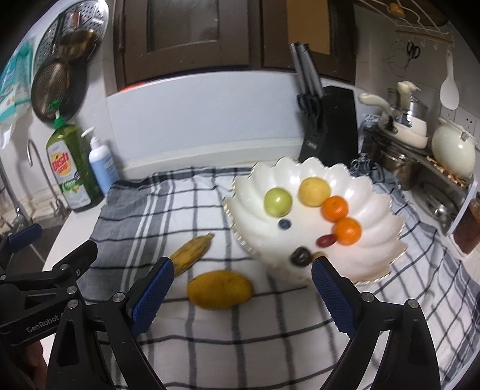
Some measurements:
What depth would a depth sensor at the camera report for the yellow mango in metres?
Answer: 0.190
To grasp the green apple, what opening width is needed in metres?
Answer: 0.047
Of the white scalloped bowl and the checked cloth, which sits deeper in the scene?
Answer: white scalloped bowl
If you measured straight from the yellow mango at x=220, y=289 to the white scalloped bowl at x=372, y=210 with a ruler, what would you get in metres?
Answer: 0.291
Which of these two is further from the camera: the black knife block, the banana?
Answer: black knife block
